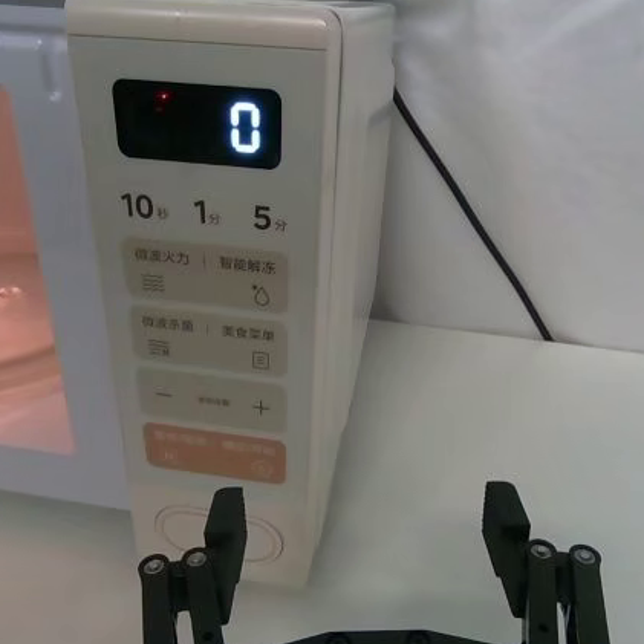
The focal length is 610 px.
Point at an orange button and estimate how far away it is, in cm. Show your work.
Location: (211, 461)
Edge pixels: (143, 443), (286, 463)
Size in the image = sqrt((286 - 143)^2 + (463 - 443)^2) = 144 px
Actual size: about 5.9 cm
Depth = focal length * actual size / size in the image = 610 * 5.9 / 144 = 25.0 cm
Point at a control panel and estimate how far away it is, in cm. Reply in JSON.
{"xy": [205, 285], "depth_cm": 20.9}
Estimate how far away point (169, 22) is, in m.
0.172
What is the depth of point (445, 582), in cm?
30.3
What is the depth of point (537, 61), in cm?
41.6
